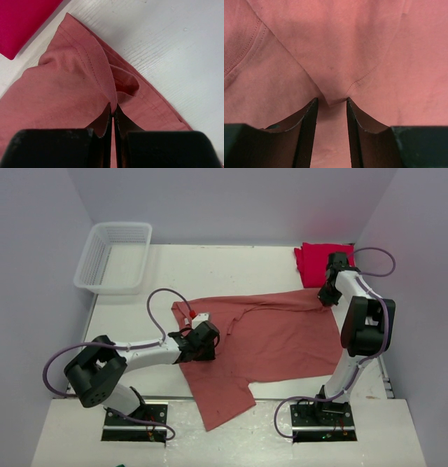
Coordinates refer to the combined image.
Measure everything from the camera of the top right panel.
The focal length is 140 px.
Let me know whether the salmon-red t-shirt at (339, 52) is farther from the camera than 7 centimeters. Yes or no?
Yes.
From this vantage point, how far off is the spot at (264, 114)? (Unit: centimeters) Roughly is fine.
14 centimeters.
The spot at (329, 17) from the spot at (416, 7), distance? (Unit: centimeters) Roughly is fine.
9 centimeters.
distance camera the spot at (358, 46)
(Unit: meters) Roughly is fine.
0.14 meters.
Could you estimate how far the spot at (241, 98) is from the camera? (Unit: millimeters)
128 millimeters.
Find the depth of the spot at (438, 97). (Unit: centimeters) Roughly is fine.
19 centimeters.
